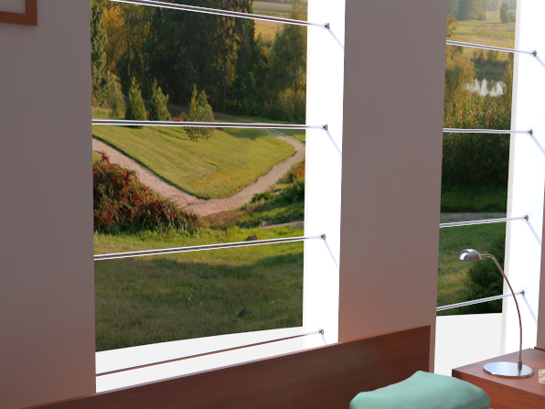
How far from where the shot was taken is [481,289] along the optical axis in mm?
5515

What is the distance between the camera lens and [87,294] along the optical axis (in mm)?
2182

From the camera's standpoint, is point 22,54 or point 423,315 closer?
point 22,54

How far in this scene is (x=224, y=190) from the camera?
4.84 metres

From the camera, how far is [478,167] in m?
5.43

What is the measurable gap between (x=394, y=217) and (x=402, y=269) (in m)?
0.20

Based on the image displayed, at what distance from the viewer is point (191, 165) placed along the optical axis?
15.5 ft

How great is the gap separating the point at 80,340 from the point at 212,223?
2659 mm

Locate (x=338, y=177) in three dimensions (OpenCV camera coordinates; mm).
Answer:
(224, -92, 2723)

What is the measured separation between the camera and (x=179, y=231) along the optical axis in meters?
4.73

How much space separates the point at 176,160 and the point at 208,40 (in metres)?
0.71

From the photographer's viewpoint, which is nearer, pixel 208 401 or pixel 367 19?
pixel 208 401

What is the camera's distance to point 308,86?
2827mm

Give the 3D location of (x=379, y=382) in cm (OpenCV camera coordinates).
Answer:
(34, 56, 254)

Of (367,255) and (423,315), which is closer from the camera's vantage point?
(367,255)

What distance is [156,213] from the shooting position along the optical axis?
4645 mm

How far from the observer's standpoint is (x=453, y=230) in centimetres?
543

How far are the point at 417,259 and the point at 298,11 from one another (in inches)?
95.4

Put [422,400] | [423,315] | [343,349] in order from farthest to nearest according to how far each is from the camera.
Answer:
[423,315], [343,349], [422,400]

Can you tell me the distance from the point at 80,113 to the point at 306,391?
101 cm

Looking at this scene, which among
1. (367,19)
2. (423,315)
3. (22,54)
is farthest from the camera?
(423,315)

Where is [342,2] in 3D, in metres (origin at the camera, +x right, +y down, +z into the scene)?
(0.23, -0.66, 2.68)

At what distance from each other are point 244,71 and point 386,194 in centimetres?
219
